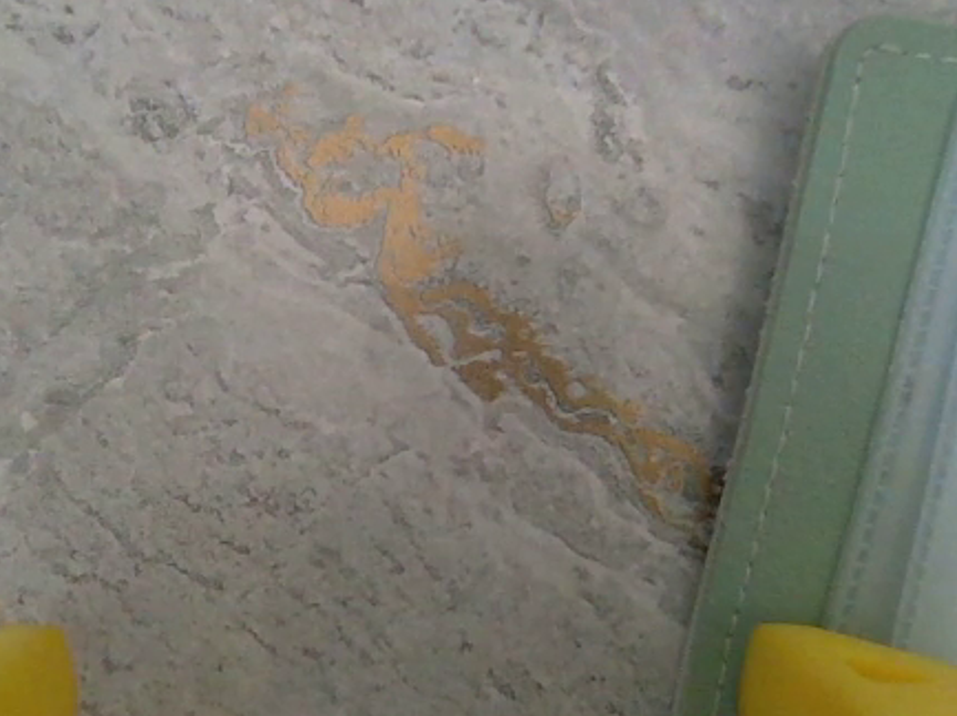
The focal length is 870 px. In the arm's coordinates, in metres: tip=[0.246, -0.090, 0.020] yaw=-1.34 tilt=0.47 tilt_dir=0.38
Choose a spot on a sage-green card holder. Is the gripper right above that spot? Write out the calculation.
Sage-green card holder: at (916, 423)
Where the gripper would land: (410, 650)
Error right in the image ~ 0.056 m
Error up in the image ~ 0.027 m
Image right, in the arm's axes = (cos(yaw), sin(yaw)) = (cos(-1.34), sin(-1.34)) = (0.229, -0.973)
Image up, in the arm's axes = (-sin(yaw), cos(yaw)) = (0.973, 0.229)
Move = error right * image right + error up * image up = 0.056 * (0.229, -0.973) + 0.027 * (0.973, 0.229) = (0.039, -0.048) m
Goal = tip + move = (0.246, -0.090) + (0.039, -0.048) = (0.285, -0.138) m
Distance to move = sqrt(0.039**2 + (-0.048)**2) = 0.062 m
Lined up (within 0.02 m)? 0.062 >= 0.02, so no
